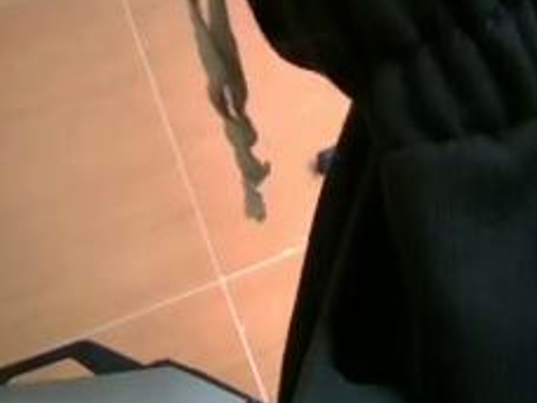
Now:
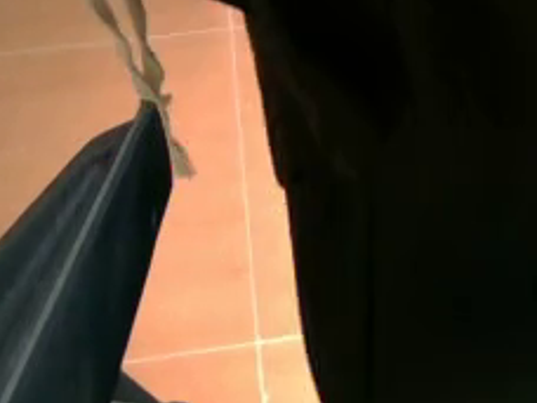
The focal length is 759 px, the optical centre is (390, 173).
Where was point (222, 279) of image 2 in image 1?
[169, 227]
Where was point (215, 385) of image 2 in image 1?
[189, 331]
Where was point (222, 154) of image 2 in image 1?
[134, 97]
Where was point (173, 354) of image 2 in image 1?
[138, 312]
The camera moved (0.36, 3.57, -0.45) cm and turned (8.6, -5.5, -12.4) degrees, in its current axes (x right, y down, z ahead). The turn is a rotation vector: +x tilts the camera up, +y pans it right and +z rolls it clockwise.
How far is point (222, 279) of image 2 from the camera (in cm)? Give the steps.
Match in image 1: (169, 227)
Lens distortion: small
Corrected for the turn = (169, 227) rotated by (-8.6, 5.5, 12.4) degrees = (224, 299)
Disparity in y = 299 - 279 = 20 px
Pixels from centre = 299 - 173 = 126 px
Depth = (focal length × move down - pixels from centre × move ahead) / disparity = (759 × 3.57 - 126 × (-0.45)) / 20 = (2709.63 - (-56.7)) / 20 = 2766.33 / 20 = 138.3 cm
